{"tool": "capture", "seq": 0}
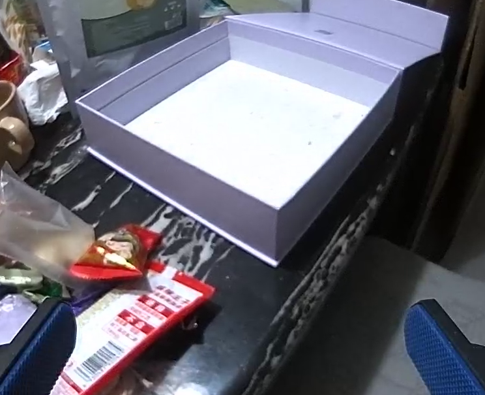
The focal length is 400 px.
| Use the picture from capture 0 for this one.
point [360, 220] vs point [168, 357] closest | point [168, 357] |
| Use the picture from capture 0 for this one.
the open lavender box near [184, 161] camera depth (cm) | 27 |
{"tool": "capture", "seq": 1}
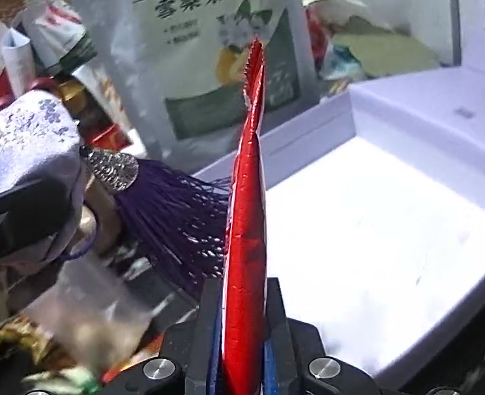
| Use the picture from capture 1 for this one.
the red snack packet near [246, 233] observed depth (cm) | 9 |
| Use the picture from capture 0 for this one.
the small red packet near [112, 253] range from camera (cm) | 24 |
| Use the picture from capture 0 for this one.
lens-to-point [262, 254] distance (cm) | 29 |
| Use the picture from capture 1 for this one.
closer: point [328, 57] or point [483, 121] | point [483, 121] |
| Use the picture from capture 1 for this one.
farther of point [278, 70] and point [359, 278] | point [278, 70] |
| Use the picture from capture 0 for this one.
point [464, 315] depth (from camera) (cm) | 51 |
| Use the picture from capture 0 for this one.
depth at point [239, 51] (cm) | 47 |
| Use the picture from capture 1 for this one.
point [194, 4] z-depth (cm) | 30 |
